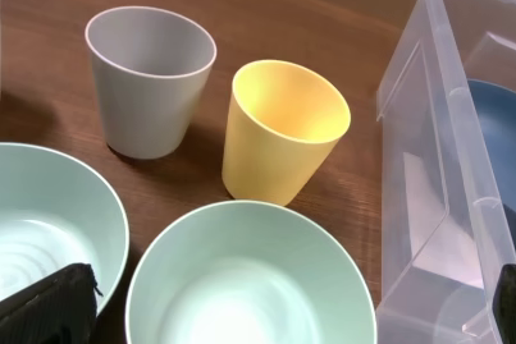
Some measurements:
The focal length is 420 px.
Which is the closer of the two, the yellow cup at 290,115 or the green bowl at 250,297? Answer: The green bowl.
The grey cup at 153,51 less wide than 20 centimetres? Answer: Yep.
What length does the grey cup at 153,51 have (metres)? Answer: 0.100 metres.
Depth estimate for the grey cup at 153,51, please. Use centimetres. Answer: 29.5 centimetres.
